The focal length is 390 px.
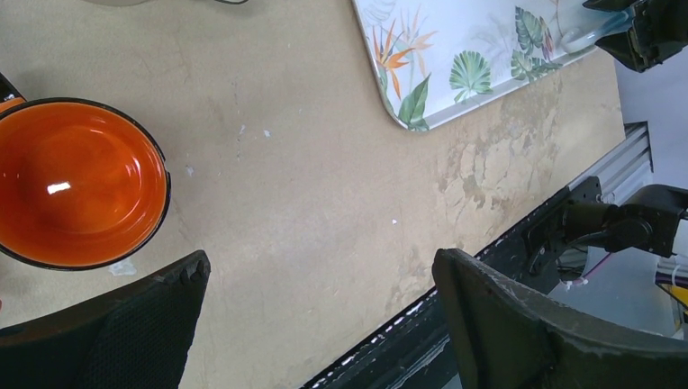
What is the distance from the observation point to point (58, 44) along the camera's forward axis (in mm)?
258

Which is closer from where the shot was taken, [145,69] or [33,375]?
[33,375]

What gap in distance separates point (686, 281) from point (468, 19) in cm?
68.3

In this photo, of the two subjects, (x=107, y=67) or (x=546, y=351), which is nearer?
(x=546, y=351)

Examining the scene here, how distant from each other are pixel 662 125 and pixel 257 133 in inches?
28.83

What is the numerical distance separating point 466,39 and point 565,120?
0.239 metres

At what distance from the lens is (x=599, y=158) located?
63.1 centimetres

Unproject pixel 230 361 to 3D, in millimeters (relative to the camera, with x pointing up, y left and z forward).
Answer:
(-142, 96, 331)

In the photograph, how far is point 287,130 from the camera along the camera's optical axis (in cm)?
34.5

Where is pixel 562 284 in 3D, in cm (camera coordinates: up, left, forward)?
(-13.6, -33.1, 57.8)

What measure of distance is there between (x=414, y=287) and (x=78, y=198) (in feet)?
1.072

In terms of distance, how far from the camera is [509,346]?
96mm

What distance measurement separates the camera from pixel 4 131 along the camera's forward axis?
0.188m

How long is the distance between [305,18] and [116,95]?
0.171 m

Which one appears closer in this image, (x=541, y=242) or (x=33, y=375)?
(x=33, y=375)

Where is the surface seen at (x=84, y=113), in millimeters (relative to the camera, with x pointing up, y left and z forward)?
(44, 142, 211)

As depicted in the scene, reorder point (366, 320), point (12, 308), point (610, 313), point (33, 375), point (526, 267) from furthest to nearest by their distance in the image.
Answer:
point (610, 313)
point (526, 267)
point (366, 320)
point (12, 308)
point (33, 375)

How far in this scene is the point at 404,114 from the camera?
0.407 m

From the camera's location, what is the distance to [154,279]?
11.3 cm

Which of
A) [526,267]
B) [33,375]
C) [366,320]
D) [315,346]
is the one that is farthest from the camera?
[526,267]

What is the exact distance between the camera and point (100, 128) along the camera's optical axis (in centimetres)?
26.0

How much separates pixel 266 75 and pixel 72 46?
13.7cm

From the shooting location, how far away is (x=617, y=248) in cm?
48.6
